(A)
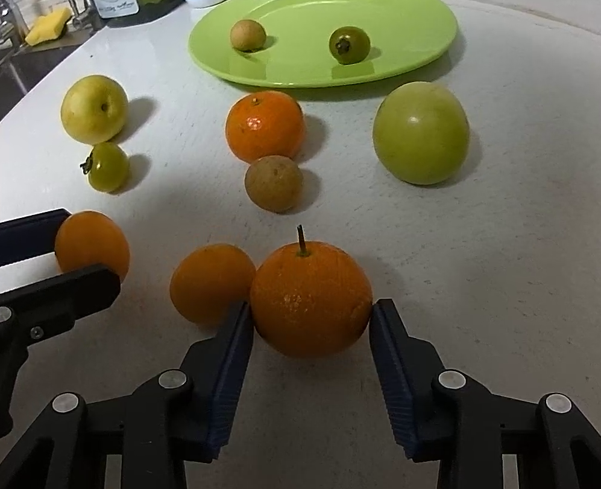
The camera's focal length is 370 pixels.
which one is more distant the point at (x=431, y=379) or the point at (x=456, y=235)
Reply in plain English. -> The point at (x=456, y=235) is farther.
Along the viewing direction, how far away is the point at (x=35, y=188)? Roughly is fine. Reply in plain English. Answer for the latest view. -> Estimated at 219 mm.
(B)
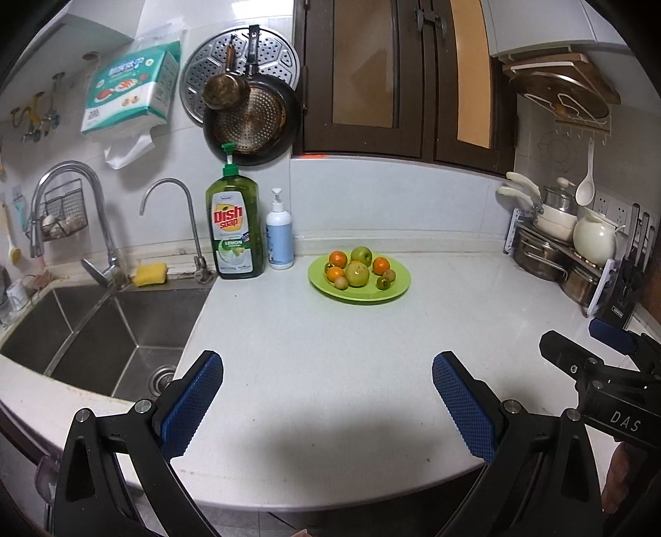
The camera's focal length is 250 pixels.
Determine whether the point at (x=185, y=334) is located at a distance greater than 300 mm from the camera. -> yes
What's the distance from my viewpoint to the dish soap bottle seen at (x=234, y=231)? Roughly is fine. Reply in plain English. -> That's 490 mm.
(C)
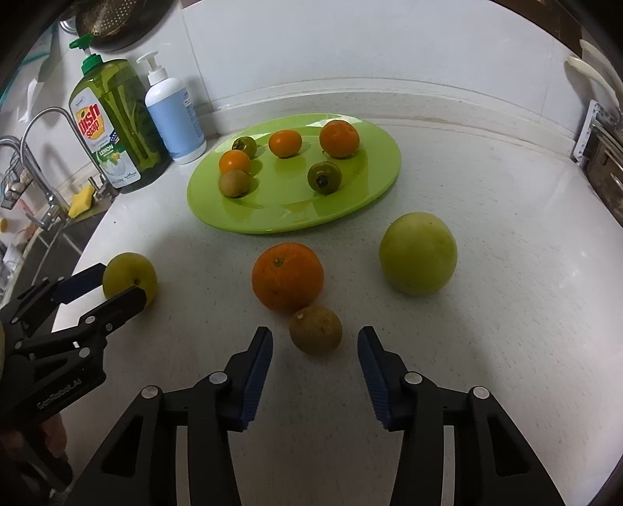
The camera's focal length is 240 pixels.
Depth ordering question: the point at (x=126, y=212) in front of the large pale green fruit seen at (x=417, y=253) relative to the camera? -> no
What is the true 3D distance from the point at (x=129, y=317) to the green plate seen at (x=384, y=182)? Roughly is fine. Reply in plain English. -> Straight line: 213 mm.
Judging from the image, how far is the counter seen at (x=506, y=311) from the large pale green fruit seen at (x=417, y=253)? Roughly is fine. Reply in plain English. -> It's about 88 mm.
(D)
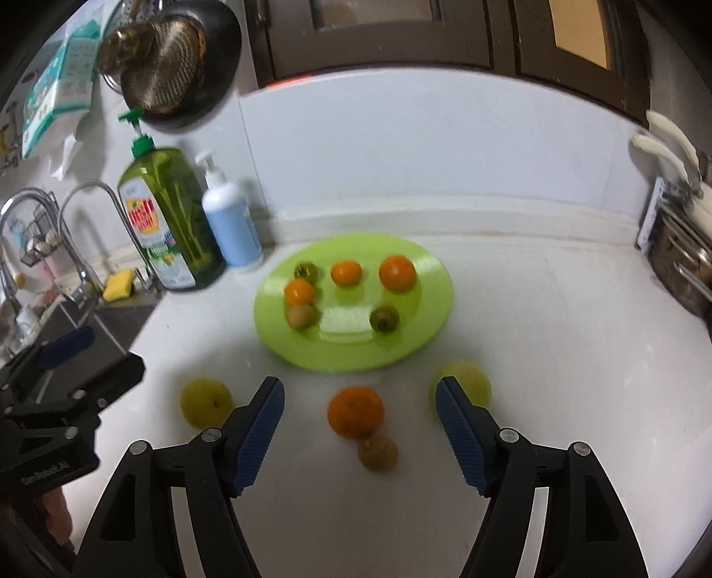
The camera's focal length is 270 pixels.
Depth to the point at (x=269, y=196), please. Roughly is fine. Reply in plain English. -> That's 386 mm.
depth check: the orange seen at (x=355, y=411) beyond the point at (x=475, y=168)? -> no
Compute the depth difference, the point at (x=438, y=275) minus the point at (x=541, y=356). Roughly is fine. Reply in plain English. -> Roughly 74 mm farther from the camera.
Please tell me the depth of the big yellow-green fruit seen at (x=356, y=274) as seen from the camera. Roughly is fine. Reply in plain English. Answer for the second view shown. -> Around 491 mm.
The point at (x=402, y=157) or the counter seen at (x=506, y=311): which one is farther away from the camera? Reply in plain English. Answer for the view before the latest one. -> The point at (x=402, y=157) sits farther back.
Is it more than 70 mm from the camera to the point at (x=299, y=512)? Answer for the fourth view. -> yes
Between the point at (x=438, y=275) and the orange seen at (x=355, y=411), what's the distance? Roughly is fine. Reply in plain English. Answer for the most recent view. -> Around 183 mm, point to point.
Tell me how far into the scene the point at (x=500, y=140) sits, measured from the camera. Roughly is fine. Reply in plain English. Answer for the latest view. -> Roughly 295 mm.
